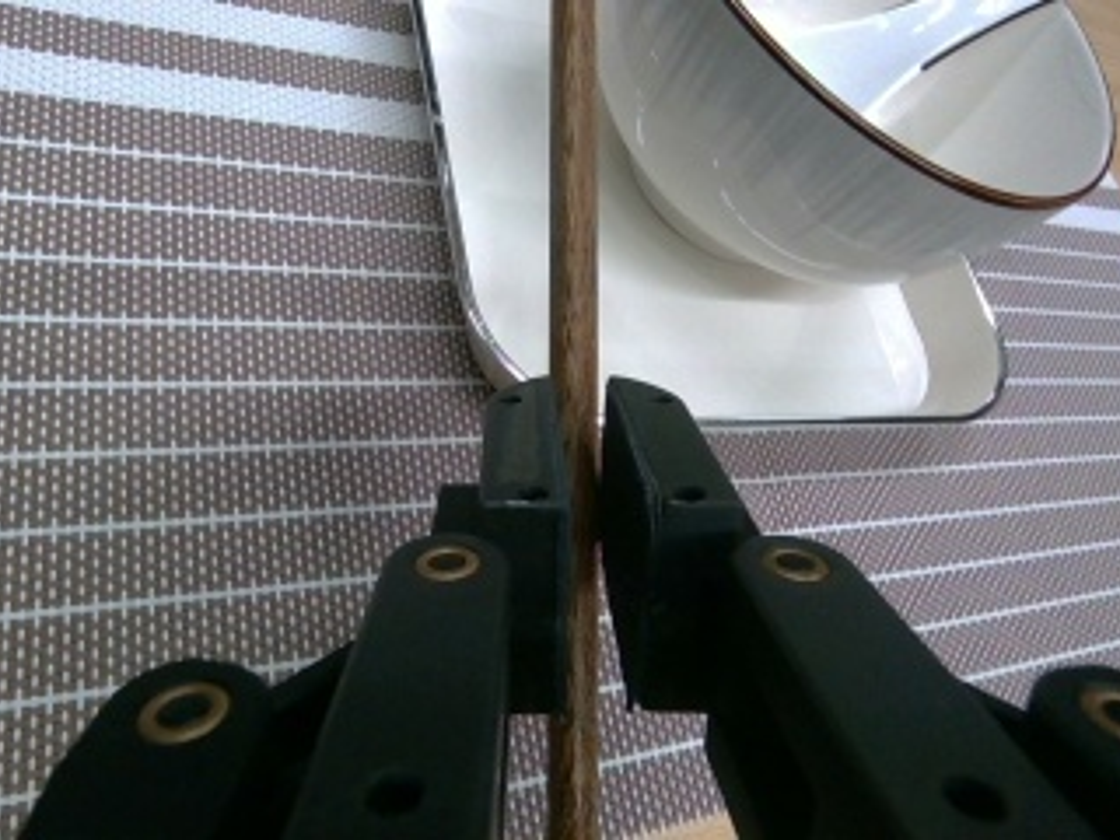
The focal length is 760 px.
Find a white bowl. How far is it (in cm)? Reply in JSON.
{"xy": [834, 159], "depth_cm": 13.1}
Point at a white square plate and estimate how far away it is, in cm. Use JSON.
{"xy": [817, 358], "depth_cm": 19.4}
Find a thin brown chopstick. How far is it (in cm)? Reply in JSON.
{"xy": [572, 211], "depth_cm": 10.6}
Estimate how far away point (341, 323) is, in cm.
15.2
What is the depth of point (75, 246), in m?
0.138
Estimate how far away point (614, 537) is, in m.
0.092
